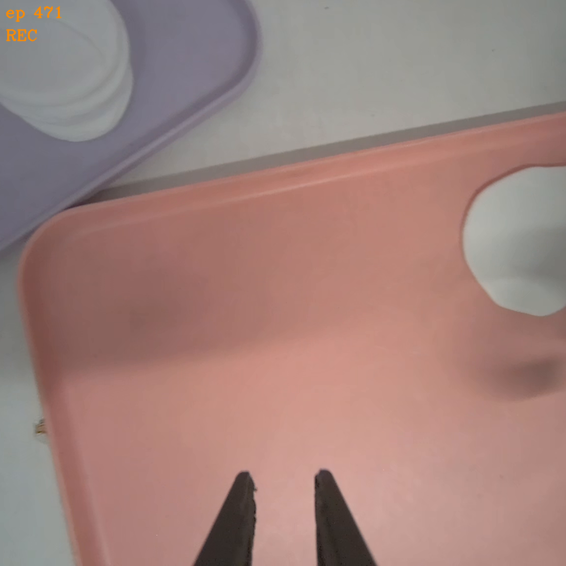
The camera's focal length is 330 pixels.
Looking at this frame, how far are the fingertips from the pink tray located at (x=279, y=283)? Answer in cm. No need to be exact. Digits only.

11

